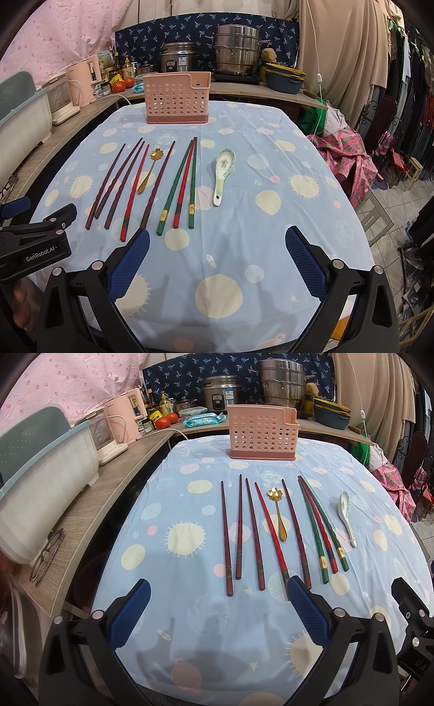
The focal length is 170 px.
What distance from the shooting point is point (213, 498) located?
1.020 feet

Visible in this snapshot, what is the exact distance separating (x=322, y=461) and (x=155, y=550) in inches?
19.06

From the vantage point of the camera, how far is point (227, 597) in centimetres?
18.9

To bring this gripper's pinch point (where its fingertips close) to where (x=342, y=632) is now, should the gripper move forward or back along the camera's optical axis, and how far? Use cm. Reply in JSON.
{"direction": "back", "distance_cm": 8.3}

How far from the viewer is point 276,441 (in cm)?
36.8

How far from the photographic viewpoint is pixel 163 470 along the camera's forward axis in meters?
0.411

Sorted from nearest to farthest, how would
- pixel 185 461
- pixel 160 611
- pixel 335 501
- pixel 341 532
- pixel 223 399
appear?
pixel 160 611, pixel 341 532, pixel 335 501, pixel 185 461, pixel 223 399

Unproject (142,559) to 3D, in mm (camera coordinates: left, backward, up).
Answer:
(115, -237, -47)

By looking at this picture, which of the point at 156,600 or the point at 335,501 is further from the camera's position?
the point at 335,501

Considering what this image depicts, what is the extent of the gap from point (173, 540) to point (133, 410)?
0.671 metres

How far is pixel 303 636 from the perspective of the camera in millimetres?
143

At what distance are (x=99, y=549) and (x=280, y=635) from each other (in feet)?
2.015

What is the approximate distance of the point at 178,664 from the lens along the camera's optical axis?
0.136m

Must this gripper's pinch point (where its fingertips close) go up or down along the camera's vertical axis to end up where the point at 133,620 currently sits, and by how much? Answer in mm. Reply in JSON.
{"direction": "down", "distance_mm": 19}

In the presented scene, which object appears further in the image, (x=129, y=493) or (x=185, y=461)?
(x=185, y=461)

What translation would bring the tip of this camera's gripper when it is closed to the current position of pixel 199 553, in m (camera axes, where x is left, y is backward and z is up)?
(0.025, -0.104, 0.001)

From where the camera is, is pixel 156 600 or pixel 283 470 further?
pixel 283 470

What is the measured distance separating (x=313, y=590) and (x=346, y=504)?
199 mm

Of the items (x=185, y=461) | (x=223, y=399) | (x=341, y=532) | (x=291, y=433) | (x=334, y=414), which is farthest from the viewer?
(x=223, y=399)

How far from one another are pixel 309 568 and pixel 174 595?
0.183m

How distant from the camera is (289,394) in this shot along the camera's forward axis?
609 mm

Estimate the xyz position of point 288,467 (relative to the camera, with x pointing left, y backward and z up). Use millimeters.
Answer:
(-175, -363, 151)

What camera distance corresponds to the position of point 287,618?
0.161 m

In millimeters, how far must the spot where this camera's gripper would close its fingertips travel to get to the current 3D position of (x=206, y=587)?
81

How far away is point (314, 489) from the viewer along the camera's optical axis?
0.304 m

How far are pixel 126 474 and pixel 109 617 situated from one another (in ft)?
1.247

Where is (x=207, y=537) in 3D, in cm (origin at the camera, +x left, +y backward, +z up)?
(1.5, -25.2, -1.3)
